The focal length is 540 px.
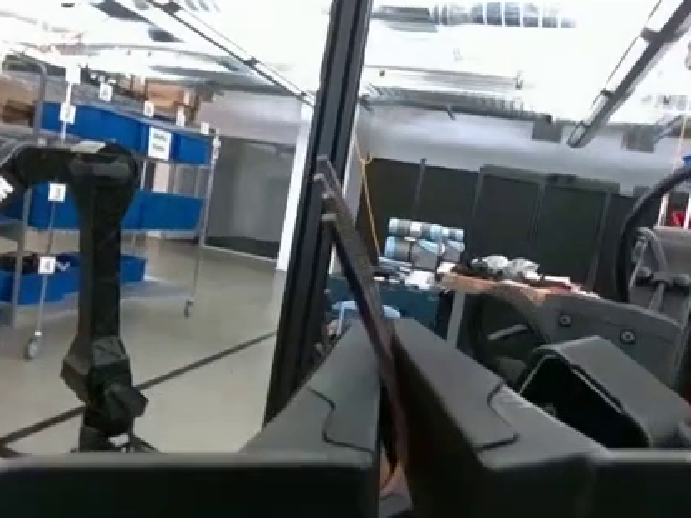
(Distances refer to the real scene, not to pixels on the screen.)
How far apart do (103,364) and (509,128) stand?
183.78 inches

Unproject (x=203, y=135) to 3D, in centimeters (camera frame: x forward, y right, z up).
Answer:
(431.6, -116.1, 100.9)

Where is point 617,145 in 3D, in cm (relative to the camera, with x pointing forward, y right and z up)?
(458.3, 229.8, 96.7)

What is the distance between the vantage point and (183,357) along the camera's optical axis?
3.64m

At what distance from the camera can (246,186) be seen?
5.23m

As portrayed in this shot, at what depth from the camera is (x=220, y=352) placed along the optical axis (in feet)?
12.77

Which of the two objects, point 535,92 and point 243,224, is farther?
point 243,224

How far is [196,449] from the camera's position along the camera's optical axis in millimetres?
2447

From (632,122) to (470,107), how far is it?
1.31 meters

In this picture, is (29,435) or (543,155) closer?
(29,435)

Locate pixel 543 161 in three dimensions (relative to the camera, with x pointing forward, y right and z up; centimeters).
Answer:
(469.3, 171.9, 84.7)

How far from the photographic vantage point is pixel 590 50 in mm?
3820

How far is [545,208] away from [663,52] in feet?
4.22

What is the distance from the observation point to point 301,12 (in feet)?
13.09

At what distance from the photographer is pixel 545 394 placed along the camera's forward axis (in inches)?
7.74

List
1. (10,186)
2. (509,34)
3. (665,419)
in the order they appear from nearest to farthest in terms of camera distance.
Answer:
(665,419), (10,186), (509,34)

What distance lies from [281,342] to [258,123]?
15.824 feet

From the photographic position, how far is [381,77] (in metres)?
4.92

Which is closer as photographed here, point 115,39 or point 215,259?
point 115,39

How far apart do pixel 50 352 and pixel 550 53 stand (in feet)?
13.39

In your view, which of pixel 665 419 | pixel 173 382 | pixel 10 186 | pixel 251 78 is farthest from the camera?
pixel 251 78

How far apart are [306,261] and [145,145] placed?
356.0 cm

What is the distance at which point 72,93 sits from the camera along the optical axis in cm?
323.2
